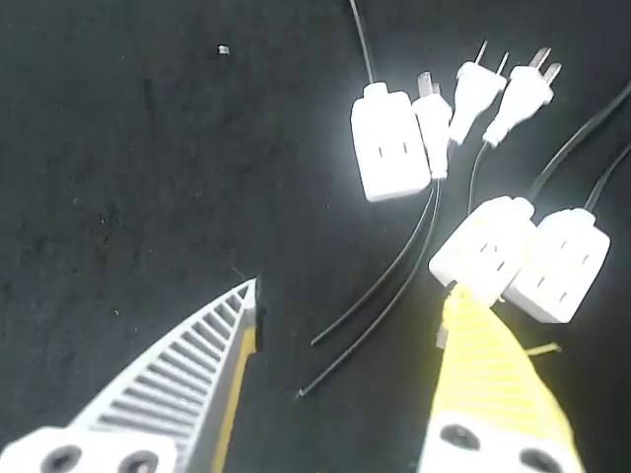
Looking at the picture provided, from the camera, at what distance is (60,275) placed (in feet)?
0.76

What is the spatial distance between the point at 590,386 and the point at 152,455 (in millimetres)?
219

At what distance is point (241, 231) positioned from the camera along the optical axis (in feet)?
0.76

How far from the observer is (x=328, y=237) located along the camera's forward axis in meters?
0.23

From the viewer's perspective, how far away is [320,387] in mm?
217

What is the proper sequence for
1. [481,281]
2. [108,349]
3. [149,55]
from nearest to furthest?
[481,281], [108,349], [149,55]

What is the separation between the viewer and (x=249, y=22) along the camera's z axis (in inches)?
10.00

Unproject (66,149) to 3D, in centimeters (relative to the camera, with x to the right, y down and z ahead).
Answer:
(-12.8, -4.4, 24.3)

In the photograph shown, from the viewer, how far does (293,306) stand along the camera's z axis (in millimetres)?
223

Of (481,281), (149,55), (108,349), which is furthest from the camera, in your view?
(149,55)

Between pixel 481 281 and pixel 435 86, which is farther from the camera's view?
pixel 435 86

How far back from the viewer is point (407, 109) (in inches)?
8.64

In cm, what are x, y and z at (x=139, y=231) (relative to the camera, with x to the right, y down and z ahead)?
(-8.5, 0.0, 23.3)

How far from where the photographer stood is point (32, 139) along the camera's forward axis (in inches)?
9.64

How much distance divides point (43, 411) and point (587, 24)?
1.151 feet

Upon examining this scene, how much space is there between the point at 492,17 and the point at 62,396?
0.989ft

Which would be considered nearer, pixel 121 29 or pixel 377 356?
pixel 377 356

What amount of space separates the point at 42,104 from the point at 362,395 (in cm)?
22.9

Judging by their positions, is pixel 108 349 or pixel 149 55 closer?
pixel 108 349

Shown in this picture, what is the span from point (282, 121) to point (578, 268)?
15.9 cm

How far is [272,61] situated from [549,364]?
0.689ft

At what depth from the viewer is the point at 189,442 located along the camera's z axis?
0.252ft

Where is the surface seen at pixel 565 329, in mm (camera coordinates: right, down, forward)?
(127, 48, 219)
